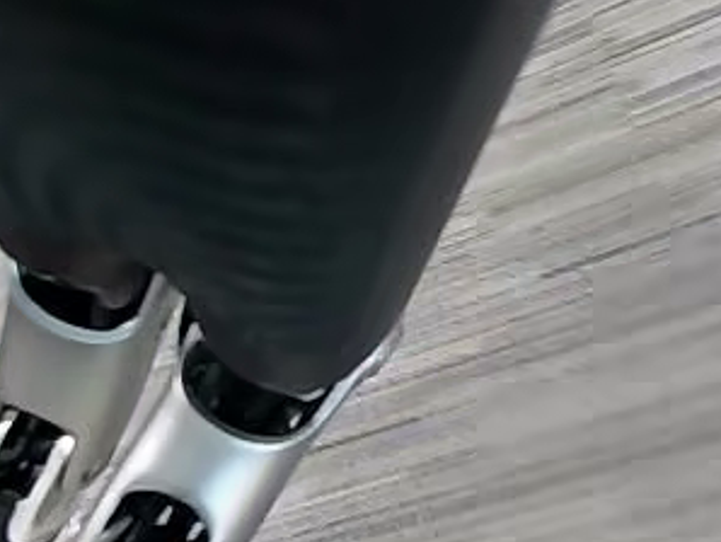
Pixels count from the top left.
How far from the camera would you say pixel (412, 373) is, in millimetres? 854 millimetres
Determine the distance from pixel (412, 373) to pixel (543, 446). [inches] 8.2 inches
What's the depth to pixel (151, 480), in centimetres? 9.0 centimetres
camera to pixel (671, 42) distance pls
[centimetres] 77.6 centimetres
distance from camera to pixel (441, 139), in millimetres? 57 millimetres
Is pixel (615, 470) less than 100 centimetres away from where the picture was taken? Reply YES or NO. YES
